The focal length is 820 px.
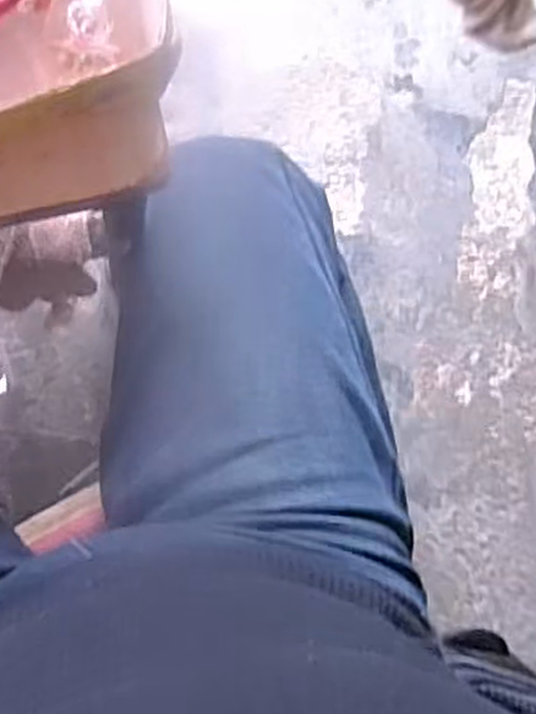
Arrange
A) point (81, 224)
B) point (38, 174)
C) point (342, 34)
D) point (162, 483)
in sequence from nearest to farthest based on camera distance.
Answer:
point (38, 174) < point (162, 483) < point (81, 224) < point (342, 34)

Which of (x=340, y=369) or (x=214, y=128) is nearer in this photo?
(x=340, y=369)

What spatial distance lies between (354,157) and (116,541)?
23.81 inches

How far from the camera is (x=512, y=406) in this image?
929 mm

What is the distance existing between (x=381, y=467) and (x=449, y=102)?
557mm

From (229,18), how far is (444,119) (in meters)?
0.265

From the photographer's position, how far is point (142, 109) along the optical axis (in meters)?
0.444

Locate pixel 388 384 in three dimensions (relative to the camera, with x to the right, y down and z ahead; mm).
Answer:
(121, 24, 912)

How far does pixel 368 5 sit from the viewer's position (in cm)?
90.8

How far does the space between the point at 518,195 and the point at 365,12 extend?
0.261 m

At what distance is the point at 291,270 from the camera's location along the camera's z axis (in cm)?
53.2

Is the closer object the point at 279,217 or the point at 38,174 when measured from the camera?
the point at 38,174

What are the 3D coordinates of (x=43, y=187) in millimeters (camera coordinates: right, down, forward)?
(-128, -97, 447)

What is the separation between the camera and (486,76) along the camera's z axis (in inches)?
37.31

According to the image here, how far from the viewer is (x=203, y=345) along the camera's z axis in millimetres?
525

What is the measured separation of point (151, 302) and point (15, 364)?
35.3 centimetres

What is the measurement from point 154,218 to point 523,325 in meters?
0.508

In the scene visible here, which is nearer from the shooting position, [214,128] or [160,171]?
[160,171]

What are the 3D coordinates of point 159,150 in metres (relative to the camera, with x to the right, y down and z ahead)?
(-0.061, -0.118, 0.453)

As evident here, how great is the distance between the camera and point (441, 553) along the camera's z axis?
913mm

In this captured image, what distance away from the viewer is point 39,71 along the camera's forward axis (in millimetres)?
446

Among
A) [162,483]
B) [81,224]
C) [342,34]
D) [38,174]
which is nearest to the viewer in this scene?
[38,174]

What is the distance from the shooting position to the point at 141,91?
1.447ft
